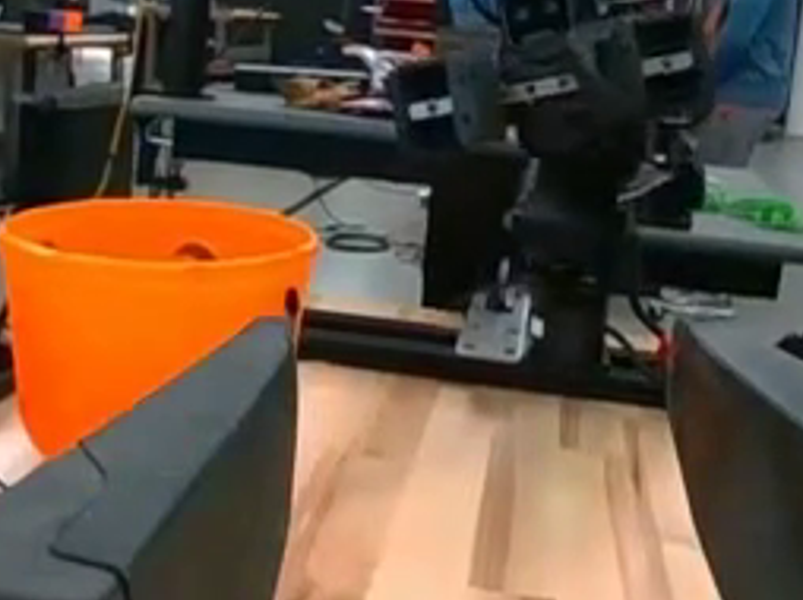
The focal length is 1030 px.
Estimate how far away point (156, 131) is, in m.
1.195
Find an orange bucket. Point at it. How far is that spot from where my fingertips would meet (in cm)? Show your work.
Where the fingertips would meet: at (490, 360), depth ≈ 11.0 cm
Orange bucket: at (143, 276), depth ≈ 51.4 cm
Ahead = object depth − fingertip depth = 51.4 − 11.0 = 40.4 cm
Right of the fingertips ≈ -13.6 cm
Down from the fingertips ≈ 2.9 cm
Total distance = √(ahead² + right² + down²) = √(40.4² + (-13.6)² + 2.9²) = 42.7 cm
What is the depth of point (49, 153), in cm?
469.8
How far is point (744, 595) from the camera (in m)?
0.088
